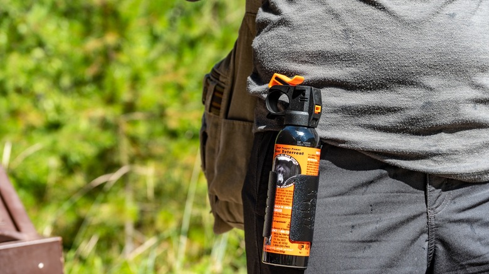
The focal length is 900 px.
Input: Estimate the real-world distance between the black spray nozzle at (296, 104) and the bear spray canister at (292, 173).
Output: 3.2 inches
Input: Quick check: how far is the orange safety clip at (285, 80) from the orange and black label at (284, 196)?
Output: 5.4 inches
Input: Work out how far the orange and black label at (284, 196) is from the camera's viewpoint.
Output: 40.8 inches
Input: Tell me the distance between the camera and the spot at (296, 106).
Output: 41.5 inches
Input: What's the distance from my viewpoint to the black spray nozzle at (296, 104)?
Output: 41.5 inches
